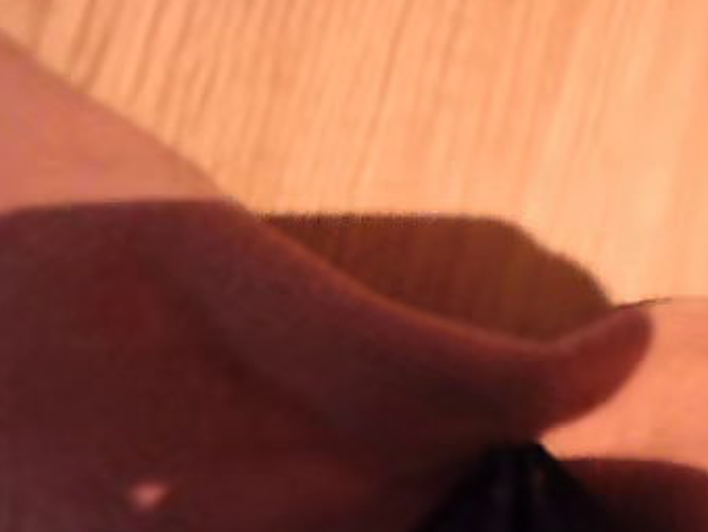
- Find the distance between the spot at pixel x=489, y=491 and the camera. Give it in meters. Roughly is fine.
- 0.11 m.
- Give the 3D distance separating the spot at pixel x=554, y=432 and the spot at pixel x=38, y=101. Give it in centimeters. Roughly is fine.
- 10 cm.
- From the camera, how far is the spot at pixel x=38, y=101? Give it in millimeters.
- 158 mm.
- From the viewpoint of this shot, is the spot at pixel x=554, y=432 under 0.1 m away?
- Nope.
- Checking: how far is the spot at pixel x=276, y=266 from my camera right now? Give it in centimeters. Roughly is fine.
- 14 cm.
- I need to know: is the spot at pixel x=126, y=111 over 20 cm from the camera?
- Nope.
